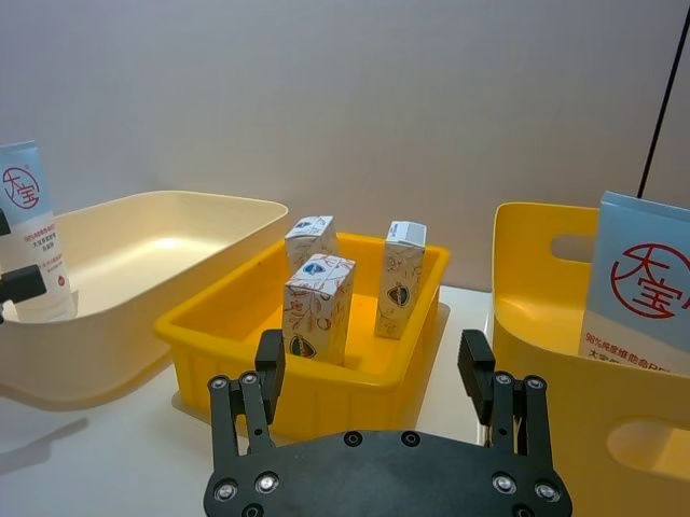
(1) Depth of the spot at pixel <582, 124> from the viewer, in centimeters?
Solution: I'd say 42 centimeters.
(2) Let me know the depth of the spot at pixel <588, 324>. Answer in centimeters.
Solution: Somewhere near 24 centimeters.
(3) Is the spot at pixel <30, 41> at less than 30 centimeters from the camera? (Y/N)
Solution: N
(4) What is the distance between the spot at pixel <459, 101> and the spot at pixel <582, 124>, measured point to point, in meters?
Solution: About 0.12 meters.
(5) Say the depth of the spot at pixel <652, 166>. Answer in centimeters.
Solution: Close to 41 centimeters.
